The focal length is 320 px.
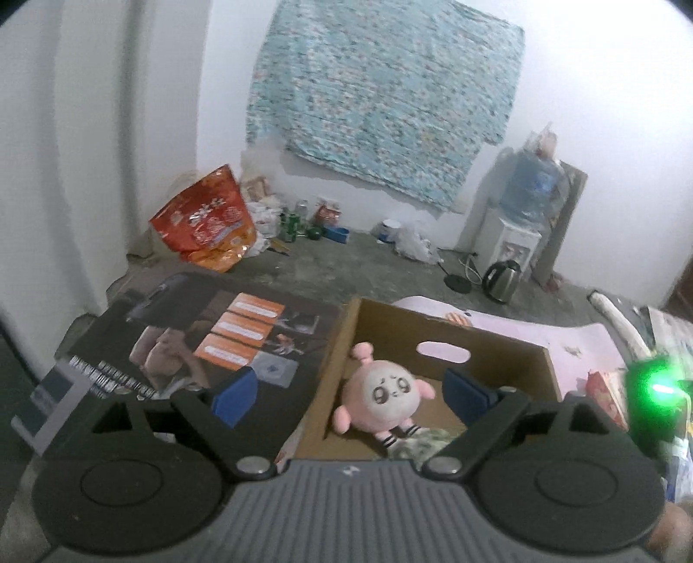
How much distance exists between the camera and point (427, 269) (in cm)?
170.0

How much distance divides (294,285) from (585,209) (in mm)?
1805

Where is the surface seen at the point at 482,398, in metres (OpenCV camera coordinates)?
(0.044, 0.034, 0.097)

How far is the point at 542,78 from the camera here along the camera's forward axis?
48.12 inches

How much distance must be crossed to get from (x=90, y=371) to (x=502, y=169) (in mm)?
1943

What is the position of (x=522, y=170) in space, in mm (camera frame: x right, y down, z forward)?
(906, -654, 1431)

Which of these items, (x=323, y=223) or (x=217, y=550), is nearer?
(x=217, y=550)

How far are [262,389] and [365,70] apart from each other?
154.8 centimetres

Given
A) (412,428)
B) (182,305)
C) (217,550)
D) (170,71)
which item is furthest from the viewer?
(170,71)

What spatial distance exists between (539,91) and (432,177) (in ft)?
2.75

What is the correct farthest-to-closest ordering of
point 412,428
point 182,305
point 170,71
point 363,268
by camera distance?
point 363,268, point 170,71, point 182,305, point 412,428

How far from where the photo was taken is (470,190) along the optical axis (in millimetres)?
1696

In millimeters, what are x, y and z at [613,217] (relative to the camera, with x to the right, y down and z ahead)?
(1762, -520, 1575)

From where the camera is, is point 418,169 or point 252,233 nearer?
point 252,233

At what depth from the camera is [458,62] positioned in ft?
4.13

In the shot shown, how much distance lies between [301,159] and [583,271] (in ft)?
6.57

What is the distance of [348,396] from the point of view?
0.37 m

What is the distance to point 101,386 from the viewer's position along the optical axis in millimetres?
388

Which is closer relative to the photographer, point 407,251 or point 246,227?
point 246,227

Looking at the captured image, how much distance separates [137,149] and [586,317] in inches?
101.11

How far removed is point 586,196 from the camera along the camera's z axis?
1.53 metres

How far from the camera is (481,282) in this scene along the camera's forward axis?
1.68m

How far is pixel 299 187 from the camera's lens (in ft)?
5.71
